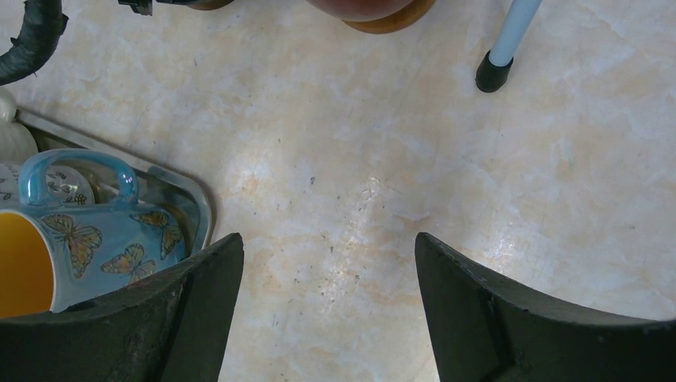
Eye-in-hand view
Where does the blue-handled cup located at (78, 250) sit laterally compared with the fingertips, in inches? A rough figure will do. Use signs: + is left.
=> +6
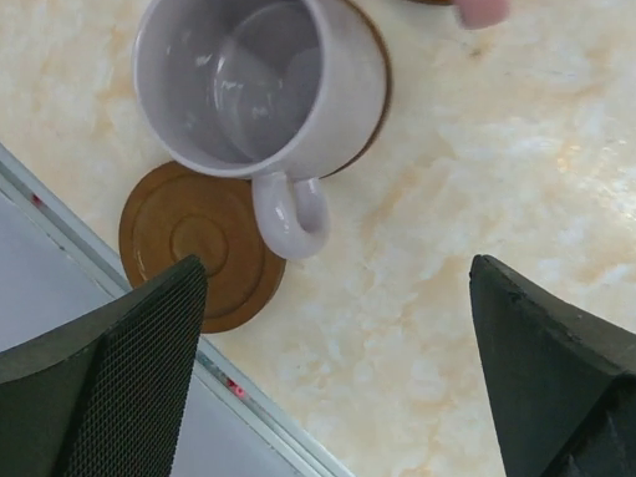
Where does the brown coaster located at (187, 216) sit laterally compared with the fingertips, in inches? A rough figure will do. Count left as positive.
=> +4
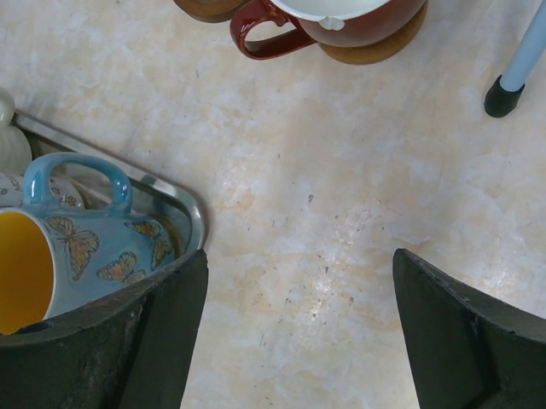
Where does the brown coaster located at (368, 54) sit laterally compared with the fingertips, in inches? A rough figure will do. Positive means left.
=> -2
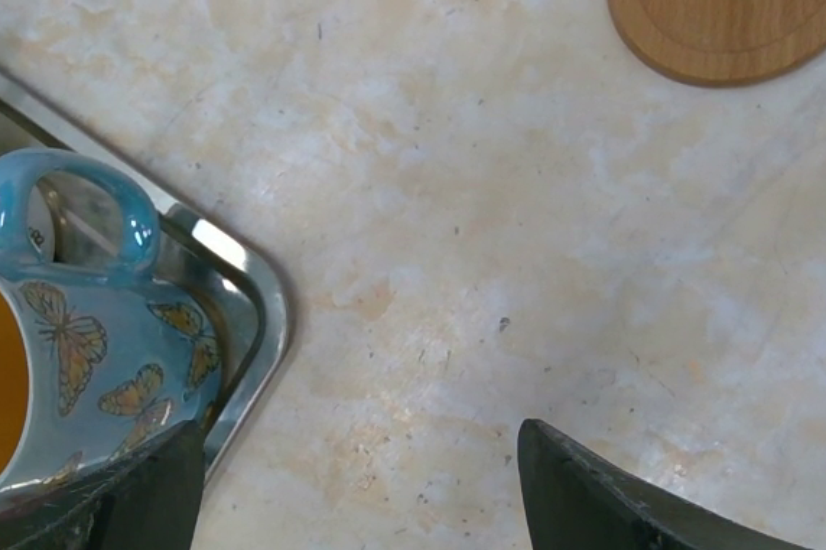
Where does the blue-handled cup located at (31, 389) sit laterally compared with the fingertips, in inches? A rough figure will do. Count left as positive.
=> +4
